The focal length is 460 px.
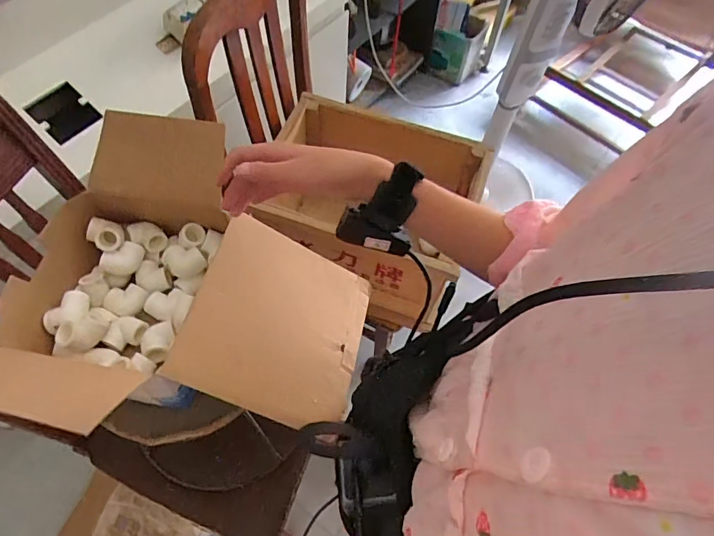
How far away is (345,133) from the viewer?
0.913m

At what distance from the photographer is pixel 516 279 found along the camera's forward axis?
302 mm

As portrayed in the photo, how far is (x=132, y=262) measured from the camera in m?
0.618

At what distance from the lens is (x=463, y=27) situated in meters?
1.872

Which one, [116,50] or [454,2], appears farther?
[454,2]

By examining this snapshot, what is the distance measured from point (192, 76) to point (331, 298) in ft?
1.302

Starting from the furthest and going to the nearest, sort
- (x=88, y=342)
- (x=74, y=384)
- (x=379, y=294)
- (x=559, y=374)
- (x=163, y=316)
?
(x=379, y=294) → (x=163, y=316) → (x=88, y=342) → (x=74, y=384) → (x=559, y=374)

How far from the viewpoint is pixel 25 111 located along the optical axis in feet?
2.664

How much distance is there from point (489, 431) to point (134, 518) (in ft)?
3.374

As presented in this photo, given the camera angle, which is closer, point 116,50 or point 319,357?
point 319,357

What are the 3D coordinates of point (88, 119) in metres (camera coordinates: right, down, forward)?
(-0.533, -0.294, 0.866)

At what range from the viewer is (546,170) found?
166.1 cm

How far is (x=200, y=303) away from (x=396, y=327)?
528 millimetres

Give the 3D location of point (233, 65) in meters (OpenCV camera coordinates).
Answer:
(-0.208, -0.337, 0.750)

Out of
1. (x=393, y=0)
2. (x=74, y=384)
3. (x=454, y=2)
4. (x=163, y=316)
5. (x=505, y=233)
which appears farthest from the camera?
(x=454, y=2)

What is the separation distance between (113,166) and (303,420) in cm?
40.2

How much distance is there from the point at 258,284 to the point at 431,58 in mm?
1598

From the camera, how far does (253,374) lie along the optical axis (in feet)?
1.692

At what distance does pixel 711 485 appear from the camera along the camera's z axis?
153 millimetres

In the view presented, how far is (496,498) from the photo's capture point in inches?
8.99

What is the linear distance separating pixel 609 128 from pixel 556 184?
0.287 metres

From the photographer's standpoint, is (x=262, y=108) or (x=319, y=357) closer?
(x=319, y=357)

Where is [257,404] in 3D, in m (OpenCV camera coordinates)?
(-0.112, 0.151, 0.504)
